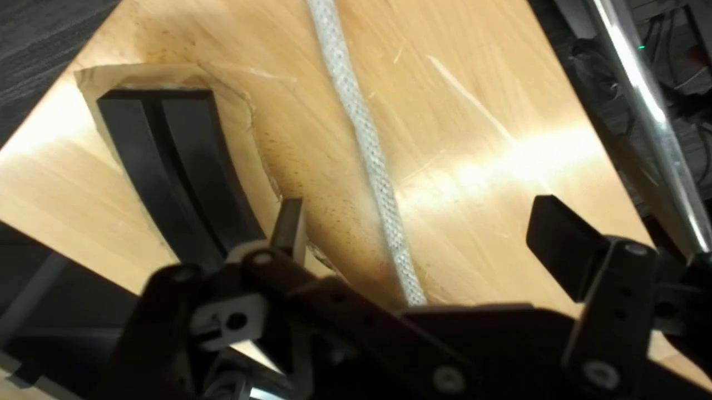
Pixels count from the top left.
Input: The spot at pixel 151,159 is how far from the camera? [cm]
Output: The depth of the spot at pixel 151,159 is 25.0 centimetres.
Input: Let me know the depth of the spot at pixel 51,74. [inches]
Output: The spot at pixel 51,74 has a depth from the camera of 44.0 inches.
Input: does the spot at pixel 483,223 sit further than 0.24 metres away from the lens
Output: Yes
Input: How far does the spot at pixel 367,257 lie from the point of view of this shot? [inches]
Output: Looking through the camera, the spot at pixel 367,257 is about 15.1 inches away.
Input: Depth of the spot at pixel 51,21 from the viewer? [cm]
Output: From where the picture was taken, the spot at pixel 51,21 is about 105.1 centimetres away.
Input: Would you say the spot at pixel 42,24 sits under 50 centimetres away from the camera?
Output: No
